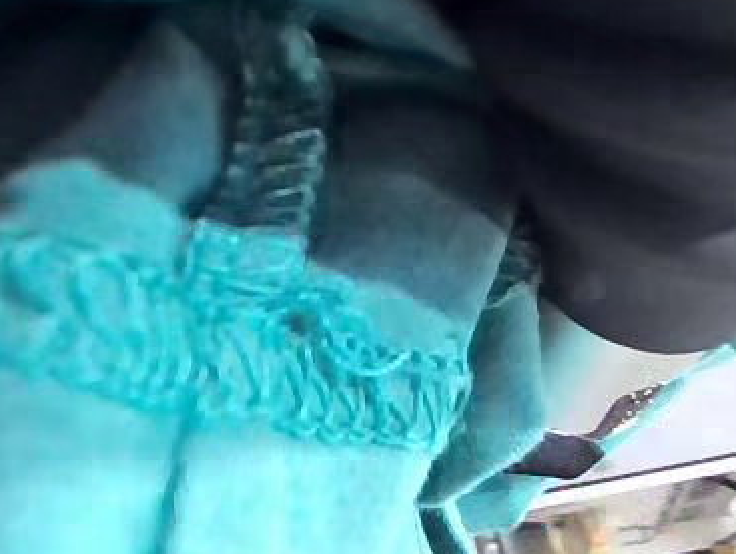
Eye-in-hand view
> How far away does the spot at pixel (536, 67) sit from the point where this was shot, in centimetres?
6.1
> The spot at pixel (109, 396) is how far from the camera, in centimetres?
6.9
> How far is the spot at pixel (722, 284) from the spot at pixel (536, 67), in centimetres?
3.8
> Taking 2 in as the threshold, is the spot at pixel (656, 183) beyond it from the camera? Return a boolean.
true
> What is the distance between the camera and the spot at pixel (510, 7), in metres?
0.061
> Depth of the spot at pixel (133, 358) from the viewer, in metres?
0.068
